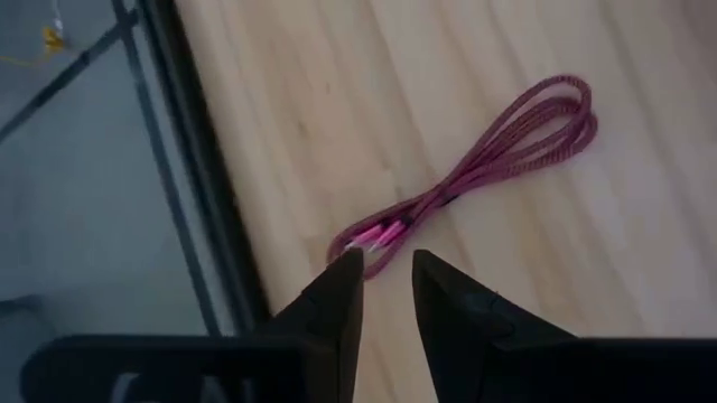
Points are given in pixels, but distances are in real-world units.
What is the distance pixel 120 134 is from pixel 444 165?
27.2cm

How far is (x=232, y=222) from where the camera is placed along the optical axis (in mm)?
233

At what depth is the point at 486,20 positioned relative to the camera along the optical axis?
0.168 m

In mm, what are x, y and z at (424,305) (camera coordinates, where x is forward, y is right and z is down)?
(93, 16, 26)

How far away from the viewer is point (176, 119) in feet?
0.773

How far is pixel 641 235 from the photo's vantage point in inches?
5.86

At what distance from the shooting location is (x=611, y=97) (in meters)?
0.150

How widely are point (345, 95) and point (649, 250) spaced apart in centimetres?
15.9

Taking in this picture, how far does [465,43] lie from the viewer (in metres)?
0.172

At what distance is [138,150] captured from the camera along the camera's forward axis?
11.31 inches

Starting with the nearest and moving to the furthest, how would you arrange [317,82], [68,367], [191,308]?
[68,367] → [317,82] → [191,308]

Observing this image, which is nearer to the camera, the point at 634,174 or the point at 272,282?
the point at 634,174

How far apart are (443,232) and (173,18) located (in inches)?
9.05

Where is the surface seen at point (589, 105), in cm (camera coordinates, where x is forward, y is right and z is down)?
(15.2, 9.7, -4.2)

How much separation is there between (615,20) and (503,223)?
95 millimetres

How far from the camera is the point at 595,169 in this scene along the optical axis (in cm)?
15.4

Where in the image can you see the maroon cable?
(471,172)

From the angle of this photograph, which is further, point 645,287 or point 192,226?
point 192,226
